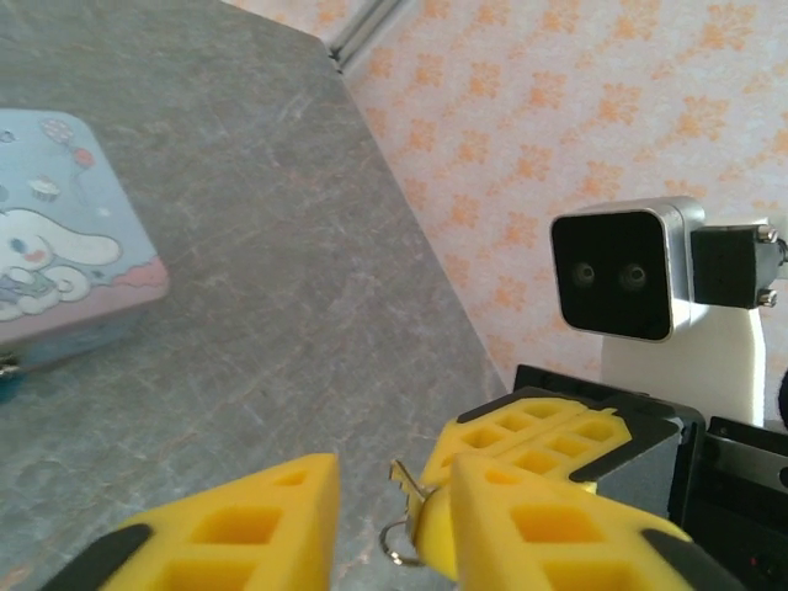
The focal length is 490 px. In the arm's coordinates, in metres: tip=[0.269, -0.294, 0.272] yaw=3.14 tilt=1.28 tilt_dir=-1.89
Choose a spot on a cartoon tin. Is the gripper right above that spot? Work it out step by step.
Cartoon tin: at (62, 272)
Spot straight below the gripper: below the picture
Error right in the picture ≈ -0.060 m
Error up in the picture ≈ 0.133 m
Picture right, in the arm's axes = (cos(yaw), sin(yaw)) = (cos(3.14), sin(3.14)) = (-1.000, 0.002)
Picture up, in the arm's axes = (-sin(yaw), cos(yaw)) = (-0.002, -1.000)
Move = error right · picture right + error up · picture up = -0.060 · (-1.000, 0.002) + 0.133 · (-0.002, -1.000) = (0.060, -0.133) m
New position = tip + move = (0.269, -0.294) + (0.060, -0.133) = (0.329, -0.427) m
Distance to move = √(0.060² + (-0.133)²) = 0.146 m
Lined up (within 0.02 m)? 0.146 ≥ 0.02, so no
